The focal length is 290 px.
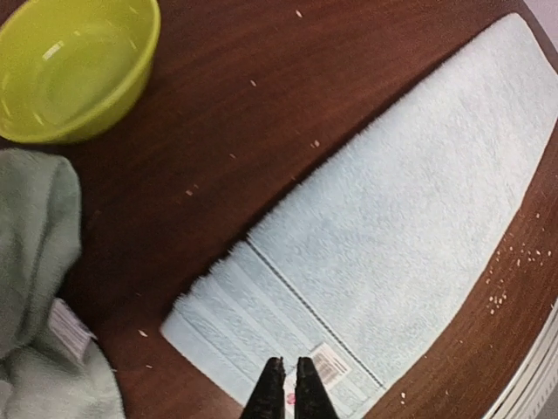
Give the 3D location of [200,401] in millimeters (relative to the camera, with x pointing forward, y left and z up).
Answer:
(155, 54, -115)

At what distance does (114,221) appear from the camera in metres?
0.152

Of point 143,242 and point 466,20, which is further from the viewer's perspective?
point 466,20

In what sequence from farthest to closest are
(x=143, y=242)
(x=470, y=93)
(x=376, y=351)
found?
1. (x=470, y=93)
2. (x=376, y=351)
3. (x=143, y=242)

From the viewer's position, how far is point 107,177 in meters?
0.153

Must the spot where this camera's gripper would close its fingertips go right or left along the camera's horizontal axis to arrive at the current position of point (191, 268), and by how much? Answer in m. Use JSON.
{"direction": "left", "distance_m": 0.056}

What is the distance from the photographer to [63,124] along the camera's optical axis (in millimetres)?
139

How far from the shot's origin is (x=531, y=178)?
0.247 metres

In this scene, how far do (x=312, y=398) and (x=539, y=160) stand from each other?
370 mm

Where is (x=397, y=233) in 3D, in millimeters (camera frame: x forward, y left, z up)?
(192, -76, -10)

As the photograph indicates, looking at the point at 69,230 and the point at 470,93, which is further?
the point at 470,93

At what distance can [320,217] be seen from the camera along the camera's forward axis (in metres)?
0.179

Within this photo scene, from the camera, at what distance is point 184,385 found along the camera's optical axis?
0.154m

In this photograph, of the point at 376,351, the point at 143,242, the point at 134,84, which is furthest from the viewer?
the point at 376,351

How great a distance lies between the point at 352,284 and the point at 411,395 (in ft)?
0.379

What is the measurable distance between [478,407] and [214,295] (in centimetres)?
28.0

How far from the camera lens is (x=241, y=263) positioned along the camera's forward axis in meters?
0.167

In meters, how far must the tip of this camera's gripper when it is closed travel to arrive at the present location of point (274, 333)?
0.078

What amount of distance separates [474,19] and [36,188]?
45.9cm

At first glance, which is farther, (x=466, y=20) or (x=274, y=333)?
(x=466, y=20)

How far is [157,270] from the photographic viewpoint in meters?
0.157

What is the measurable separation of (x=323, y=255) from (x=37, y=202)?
175mm

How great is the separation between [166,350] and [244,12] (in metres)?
0.238

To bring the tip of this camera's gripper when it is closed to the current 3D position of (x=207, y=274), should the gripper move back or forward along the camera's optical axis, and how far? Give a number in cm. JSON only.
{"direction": "forward", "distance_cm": 7.0}

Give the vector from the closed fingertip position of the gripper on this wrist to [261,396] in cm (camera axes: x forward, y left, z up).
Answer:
(-2.5, 0.7, 0.6)

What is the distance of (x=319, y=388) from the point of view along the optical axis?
7.1cm

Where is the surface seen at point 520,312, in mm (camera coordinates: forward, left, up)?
(230, -247, -100)
